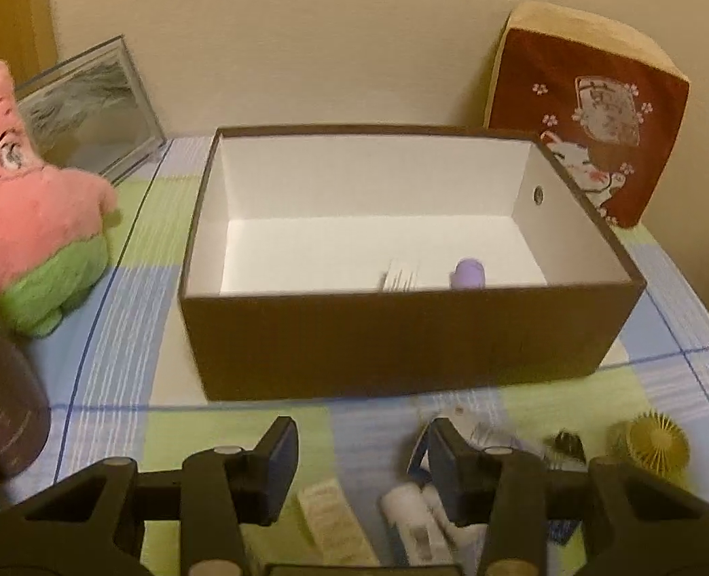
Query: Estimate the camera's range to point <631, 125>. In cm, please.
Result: Around 51.6 centimetres
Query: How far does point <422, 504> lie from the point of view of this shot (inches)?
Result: Around 12.4 inches
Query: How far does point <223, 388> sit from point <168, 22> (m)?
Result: Around 0.515 metres
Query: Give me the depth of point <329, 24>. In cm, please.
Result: Around 63.2 centimetres
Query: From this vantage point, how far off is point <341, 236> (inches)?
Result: Around 21.8 inches
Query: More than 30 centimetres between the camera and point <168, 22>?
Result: Yes
